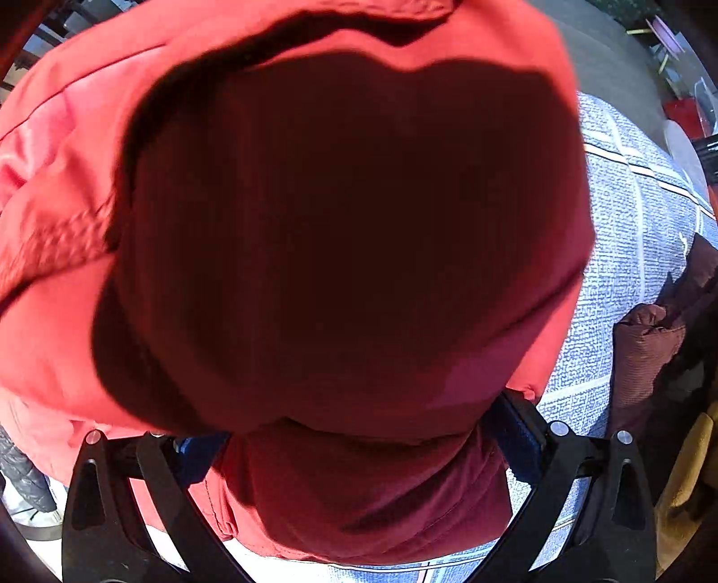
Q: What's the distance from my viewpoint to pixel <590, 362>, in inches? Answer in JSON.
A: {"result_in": 4.2}
